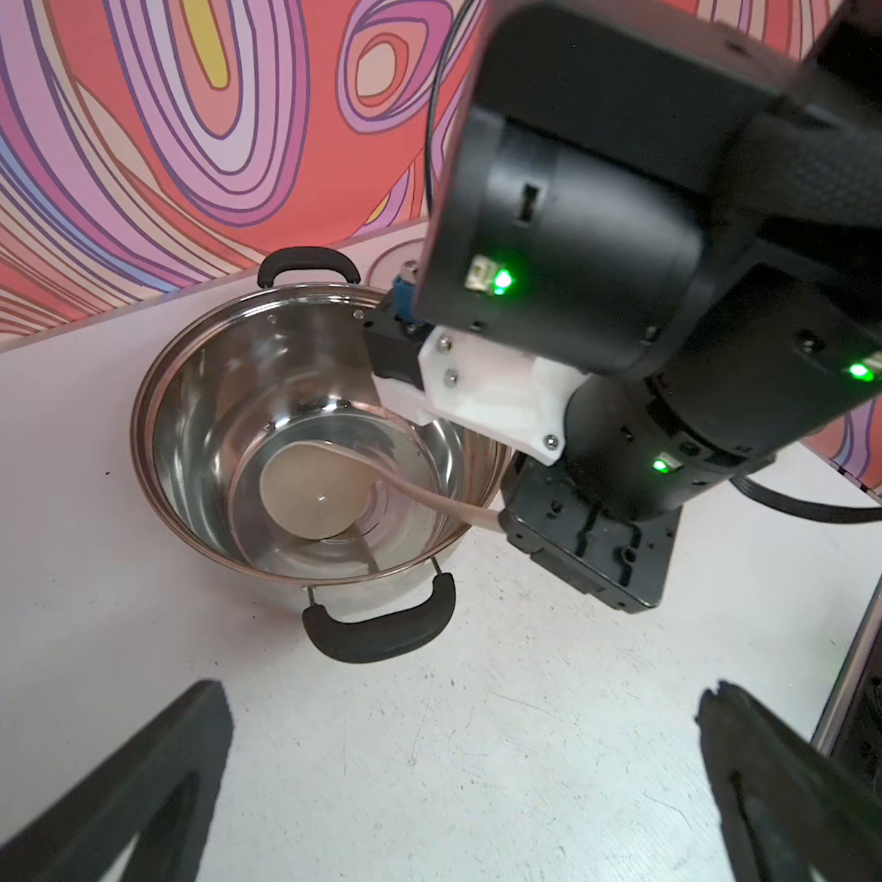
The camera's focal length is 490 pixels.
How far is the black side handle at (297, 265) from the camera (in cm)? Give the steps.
Physical size: about 8.1 cm
Edges: (259, 268), (353, 263)
Size in pixels = sqrt((353 - 259)^2 + (268 - 263)^2) = 94 px
Distance = focal length * physical size / size in pixels = 490 * 8.1 / 94 = 42.2 cm
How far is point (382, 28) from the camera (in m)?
0.580
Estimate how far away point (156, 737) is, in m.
0.078
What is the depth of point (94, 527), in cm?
38.8
